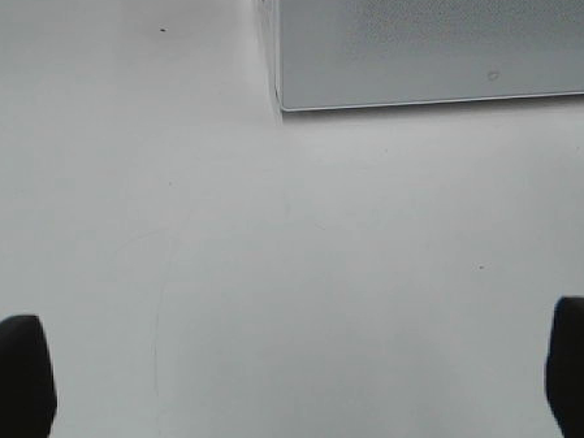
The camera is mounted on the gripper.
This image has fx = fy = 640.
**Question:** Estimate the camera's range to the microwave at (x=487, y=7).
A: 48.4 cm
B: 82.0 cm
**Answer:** A: 48.4 cm

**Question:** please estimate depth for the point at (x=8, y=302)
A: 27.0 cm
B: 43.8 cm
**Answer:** B: 43.8 cm

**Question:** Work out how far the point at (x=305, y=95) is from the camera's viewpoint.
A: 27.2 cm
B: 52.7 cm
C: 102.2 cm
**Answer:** B: 52.7 cm

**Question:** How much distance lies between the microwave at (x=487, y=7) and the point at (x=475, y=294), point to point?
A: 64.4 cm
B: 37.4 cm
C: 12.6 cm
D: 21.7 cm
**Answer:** D: 21.7 cm

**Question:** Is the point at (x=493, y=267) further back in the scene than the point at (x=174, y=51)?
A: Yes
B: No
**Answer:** B: No

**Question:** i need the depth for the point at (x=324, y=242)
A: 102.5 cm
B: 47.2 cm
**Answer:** B: 47.2 cm

